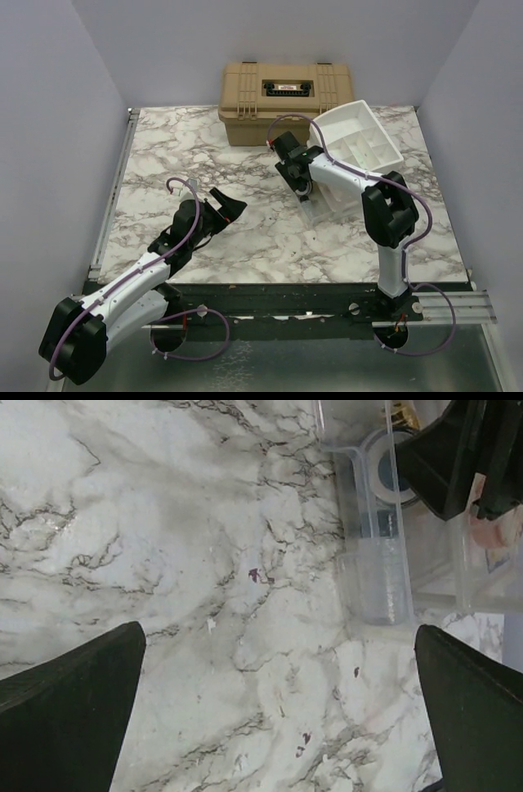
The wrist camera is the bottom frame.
Operator: Work out how far the organizer at (380, 583) is from the camera's viewpoint. Answer in m.
Robot: 0.358
Operator: Distance of the organizer at (380, 583) relative to the surface at (158, 437) (m)?
Robot: 0.201
Operator: The surface at (105, 652) — depth (m)?
Robot: 0.125
Operator: distance from camera to the surface at (330, 477) (m)?
Robot: 0.358
Operator: 0.3 meters — is the surface at (158, 437) closer than that to the camera?
Robot: yes
